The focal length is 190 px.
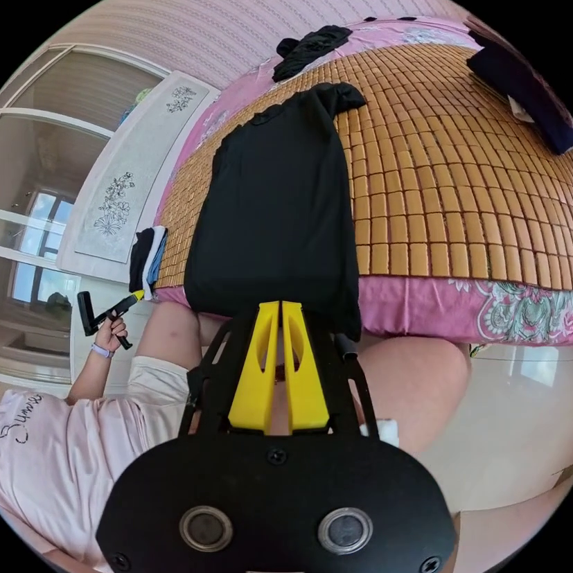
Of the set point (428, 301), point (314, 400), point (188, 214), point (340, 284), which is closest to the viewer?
point (314, 400)

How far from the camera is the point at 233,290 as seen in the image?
38.5 centimetres

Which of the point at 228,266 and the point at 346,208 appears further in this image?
the point at 228,266

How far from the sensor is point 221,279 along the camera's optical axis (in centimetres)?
40.3

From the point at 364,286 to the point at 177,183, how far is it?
1.14 meters

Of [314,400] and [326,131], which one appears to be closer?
[314,400]

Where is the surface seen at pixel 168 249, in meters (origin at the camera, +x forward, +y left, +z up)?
(0.697, 0.476, 0.158)

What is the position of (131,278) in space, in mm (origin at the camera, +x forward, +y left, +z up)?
(725, 715, 53)

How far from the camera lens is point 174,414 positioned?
10.09 inches

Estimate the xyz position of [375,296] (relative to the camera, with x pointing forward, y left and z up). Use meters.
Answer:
(0.225, -0.109, -0.011)

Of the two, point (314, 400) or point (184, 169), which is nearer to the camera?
point (314, 400)

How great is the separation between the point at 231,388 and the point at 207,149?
1053 mm

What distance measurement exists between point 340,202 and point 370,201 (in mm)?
43

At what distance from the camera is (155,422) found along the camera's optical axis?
8.68 inches

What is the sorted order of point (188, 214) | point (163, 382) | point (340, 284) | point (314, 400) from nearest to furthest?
point (314, 400), point (340, 284), point (163, 382), point (188, 214)

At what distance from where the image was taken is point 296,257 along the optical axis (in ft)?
0.96

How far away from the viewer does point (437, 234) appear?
0.18 metres

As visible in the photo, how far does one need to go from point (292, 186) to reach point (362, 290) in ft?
0.74

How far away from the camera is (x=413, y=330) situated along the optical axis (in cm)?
20.6

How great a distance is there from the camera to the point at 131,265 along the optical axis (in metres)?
0.73

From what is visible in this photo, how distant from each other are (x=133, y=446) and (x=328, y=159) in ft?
1.86

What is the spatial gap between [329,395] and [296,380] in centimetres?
1.4

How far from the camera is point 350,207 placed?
0.26 meters
